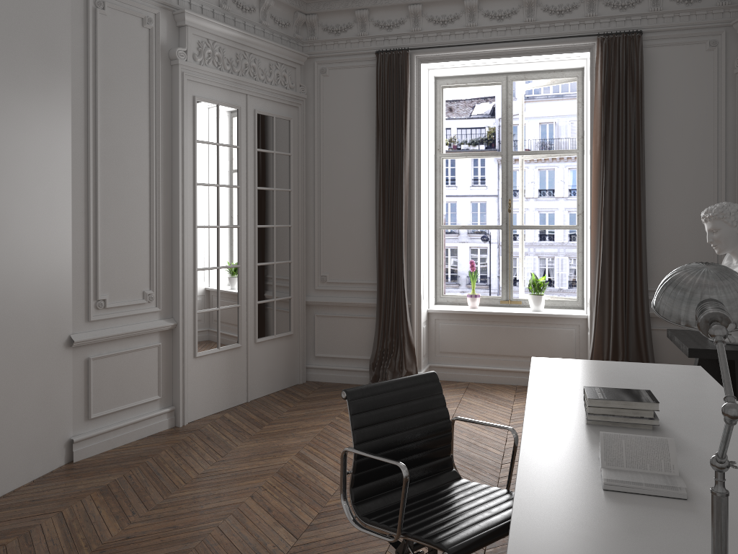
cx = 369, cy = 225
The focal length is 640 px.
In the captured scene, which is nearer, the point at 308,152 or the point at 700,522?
the point at 700,522

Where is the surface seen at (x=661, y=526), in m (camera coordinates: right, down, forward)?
(0.76, 0.78, 1.65)

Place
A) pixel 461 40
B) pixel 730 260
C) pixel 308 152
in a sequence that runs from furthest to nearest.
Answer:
pixel 308 152 → pixel 461 40 → pixel 730 260

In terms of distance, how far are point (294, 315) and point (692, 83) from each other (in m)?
4.02

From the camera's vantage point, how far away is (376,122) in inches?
233

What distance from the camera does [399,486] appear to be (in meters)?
2.41

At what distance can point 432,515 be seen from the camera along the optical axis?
219 centimetres

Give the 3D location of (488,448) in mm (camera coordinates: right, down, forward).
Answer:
(812, 1517, 4335)

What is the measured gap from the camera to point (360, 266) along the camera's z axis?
606 centimetres

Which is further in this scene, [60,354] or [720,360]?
[60,354]

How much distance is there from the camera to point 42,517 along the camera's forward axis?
333 centimetres

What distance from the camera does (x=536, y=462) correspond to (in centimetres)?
209

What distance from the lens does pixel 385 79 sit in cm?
589

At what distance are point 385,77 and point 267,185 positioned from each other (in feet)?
4.85

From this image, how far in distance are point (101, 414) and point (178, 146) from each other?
1959mm

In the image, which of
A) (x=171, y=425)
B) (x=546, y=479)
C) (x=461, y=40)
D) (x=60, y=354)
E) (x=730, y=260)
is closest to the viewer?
(x=546, y=479)

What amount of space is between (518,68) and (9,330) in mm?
4773

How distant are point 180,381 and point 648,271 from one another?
3902 millimetres

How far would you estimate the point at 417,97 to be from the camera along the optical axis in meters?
5.89

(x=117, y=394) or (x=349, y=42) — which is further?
(x=349, y=42)

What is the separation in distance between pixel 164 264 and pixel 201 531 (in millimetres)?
2122

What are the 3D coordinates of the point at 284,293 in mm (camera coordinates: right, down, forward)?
(-782, 627, 5884)

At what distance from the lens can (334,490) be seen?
365 cm
